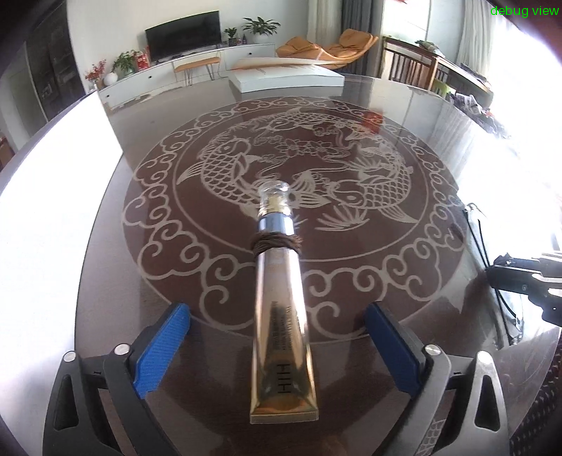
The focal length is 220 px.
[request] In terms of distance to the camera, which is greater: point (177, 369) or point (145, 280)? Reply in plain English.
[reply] Point (145, 280) is further.
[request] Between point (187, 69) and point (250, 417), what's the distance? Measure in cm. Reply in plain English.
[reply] Close to 272.7 centimetres.
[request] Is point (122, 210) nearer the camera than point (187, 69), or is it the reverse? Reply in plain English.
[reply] That's point (122, 210).
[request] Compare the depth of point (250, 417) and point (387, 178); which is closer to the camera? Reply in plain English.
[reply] Point (250, 417) is the nearer one.
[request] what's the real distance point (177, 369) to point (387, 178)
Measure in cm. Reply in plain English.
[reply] roughly 21.5 centimetres
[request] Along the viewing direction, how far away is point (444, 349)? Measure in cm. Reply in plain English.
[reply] 9.3 centimetres from the camera.
